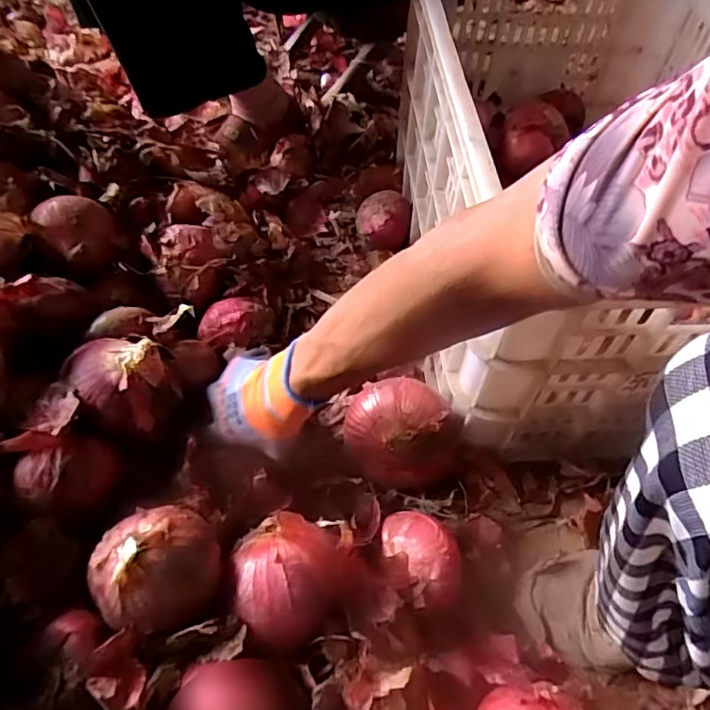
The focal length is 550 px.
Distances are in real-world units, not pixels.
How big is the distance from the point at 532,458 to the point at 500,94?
1.640 feet

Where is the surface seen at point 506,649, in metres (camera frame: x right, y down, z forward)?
(0.122, 0.236, 0.450)

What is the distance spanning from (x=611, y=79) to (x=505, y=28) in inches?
6.65

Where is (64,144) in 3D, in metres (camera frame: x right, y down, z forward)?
(-0.310, -0.225, 0.592)

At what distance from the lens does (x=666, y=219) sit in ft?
0.610

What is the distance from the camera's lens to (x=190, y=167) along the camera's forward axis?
71.7 cm

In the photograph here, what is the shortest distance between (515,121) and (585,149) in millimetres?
473

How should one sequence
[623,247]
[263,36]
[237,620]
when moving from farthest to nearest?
[263,36] > [237,620] > [623,247]

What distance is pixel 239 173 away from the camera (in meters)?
0.743

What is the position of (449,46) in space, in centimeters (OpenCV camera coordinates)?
(8.1, -26.5, 46.0)

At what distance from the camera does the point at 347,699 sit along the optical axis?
395 millimetres

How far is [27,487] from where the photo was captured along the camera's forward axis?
1.323ft

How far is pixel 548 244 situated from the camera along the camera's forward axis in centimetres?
22.1

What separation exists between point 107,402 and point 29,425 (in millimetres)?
56

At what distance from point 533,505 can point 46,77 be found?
80.6 centimetres

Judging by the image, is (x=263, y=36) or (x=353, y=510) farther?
(x=263, y=36)

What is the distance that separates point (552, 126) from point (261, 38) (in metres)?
0.676

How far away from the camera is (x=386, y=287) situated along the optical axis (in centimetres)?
29.9

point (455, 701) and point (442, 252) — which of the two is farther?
point (455, 701)

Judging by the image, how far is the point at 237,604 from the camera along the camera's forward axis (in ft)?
1.303

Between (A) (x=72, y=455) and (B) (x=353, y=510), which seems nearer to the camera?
(A) (x=72, y=455)

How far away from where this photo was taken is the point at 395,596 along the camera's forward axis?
0.415 metres

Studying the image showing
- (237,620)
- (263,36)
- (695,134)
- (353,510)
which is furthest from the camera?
(263,36)
